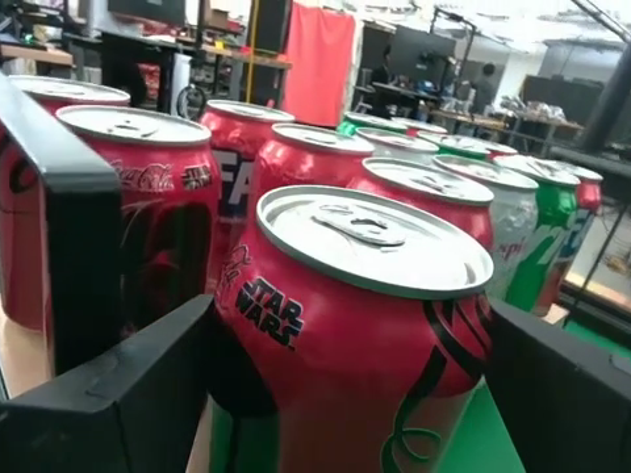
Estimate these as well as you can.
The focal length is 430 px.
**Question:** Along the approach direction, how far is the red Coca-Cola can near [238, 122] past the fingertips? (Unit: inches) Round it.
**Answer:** 6 inches

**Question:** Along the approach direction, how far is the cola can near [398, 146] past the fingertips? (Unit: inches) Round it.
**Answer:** 6 inches

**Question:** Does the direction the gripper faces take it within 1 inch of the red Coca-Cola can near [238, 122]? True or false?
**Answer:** False

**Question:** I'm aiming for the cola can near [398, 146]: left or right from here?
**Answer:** Right

